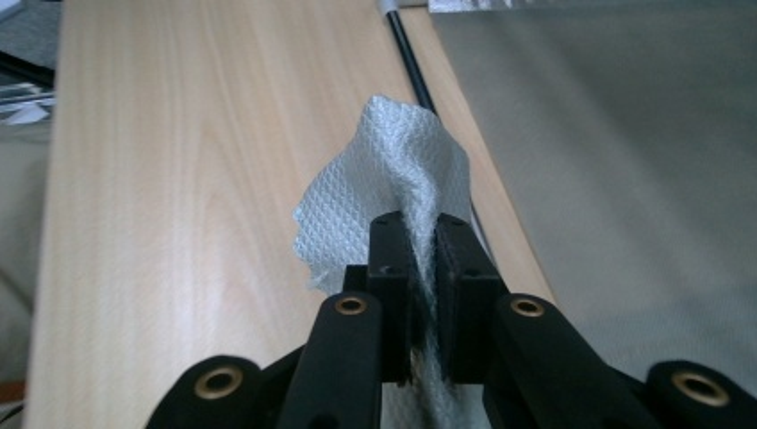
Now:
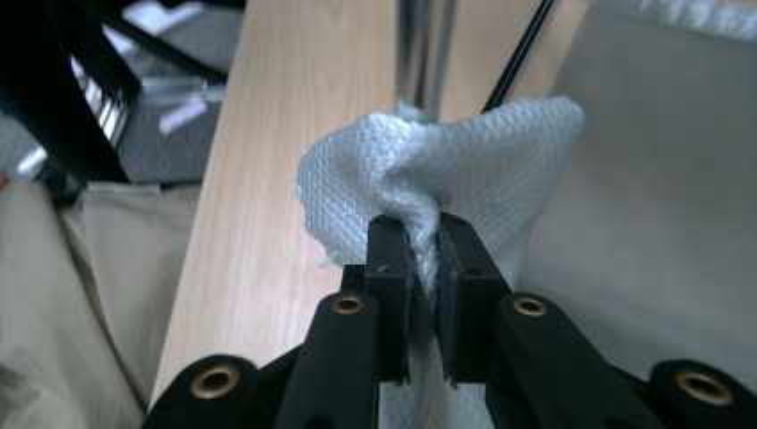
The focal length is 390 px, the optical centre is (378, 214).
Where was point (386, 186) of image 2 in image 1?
moved
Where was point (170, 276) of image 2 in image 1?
[40, 186]
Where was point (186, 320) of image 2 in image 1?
[67, 163]
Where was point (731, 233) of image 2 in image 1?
[507, 35]
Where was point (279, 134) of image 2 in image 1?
[130, 18]
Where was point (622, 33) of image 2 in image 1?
out of view
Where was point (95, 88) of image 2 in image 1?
out of view
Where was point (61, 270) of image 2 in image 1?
out of view
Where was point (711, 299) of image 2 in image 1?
[499, 72]
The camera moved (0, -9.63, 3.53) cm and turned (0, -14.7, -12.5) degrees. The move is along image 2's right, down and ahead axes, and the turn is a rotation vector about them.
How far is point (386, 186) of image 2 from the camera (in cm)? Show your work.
Same point in image 1: it moved, so can't triangulate
Depth ≈ 9.3 cm
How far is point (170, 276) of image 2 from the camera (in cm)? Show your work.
Same point in image 1: (40, 186)
Lens distortion: small
Corrected for the turn = (40, 186) rotated by (0, 14.7, 12.5) degrees = (196, 139)
Shift in y = 139 − 276 = -137 px
Pixels from centre = 139 − 214 = -75 px
Depth = (focal length × move down − pixels from centre × move ahead) / shift = (390 × (-9.63) − (-75) × 3.53) / (-137) = (-3755.7 − (-264.75)) / (-137) = -3490.95 / (-137) = 25.5 cm
